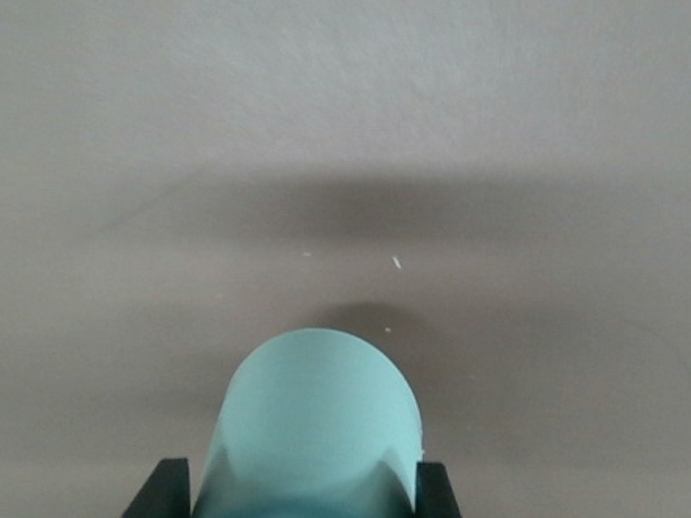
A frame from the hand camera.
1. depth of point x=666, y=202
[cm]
26.3 centimetres
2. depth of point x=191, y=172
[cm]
26.7 centimetres
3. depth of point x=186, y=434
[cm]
29.5 centimetres
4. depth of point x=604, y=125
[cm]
25.7 centimetres
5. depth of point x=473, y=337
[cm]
28.0 centimetres
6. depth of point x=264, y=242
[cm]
27.3 centimetres
